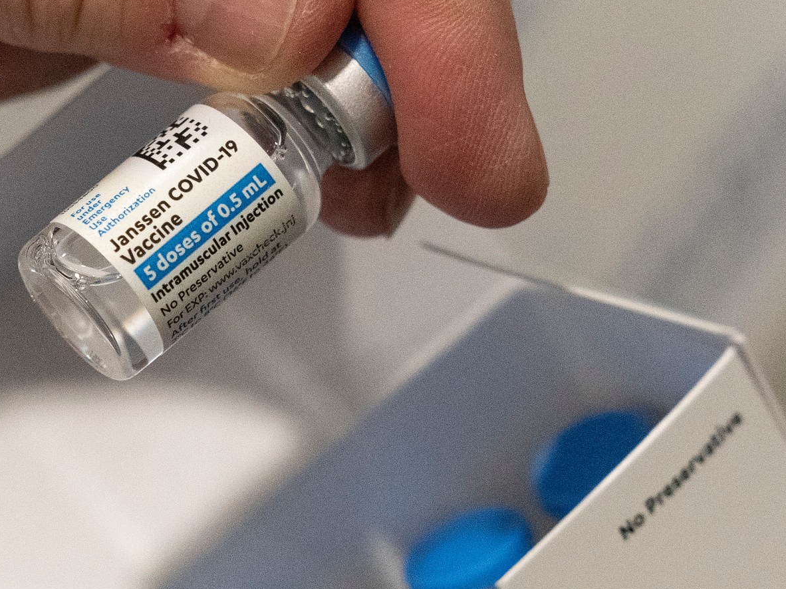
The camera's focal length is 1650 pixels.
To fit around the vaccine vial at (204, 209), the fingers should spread 1.5 cm.
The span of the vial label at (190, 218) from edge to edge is 1.6 cm.
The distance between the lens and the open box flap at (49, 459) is 17.7 cm.
